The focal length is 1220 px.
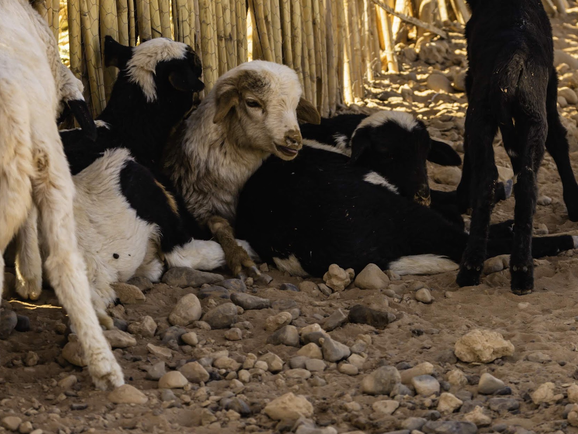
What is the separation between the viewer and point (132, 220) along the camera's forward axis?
506cm

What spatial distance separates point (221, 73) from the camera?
6.06 metres

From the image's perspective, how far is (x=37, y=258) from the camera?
436cm

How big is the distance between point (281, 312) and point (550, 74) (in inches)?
68.2

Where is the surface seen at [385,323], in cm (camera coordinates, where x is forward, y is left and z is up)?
(470, -37, -41)

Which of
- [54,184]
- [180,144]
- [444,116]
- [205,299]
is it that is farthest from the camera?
[444,116]

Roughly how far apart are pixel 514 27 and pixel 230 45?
1497mm

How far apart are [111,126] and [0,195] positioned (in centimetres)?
155

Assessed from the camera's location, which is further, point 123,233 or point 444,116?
point 444,116

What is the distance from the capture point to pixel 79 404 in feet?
13.2

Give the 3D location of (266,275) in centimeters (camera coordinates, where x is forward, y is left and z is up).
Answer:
(529, 10, -25)

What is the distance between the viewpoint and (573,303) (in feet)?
15.9

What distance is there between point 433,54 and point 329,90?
114 cm

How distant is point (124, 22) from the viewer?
215 inches

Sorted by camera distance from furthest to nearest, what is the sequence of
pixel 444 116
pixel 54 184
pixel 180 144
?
pixel 444 116
pixel 180 144
pixel 54 184

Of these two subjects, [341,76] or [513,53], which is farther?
[341,76]

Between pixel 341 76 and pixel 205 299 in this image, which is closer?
pixel 205 299

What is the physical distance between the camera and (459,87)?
7.23 m

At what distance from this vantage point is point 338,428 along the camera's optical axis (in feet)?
12.9

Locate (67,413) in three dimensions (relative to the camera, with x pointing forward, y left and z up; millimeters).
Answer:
(3974, 719, -636)

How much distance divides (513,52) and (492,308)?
111 centimetres

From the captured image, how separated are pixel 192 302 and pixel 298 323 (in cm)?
42

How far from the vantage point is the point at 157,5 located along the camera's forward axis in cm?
558
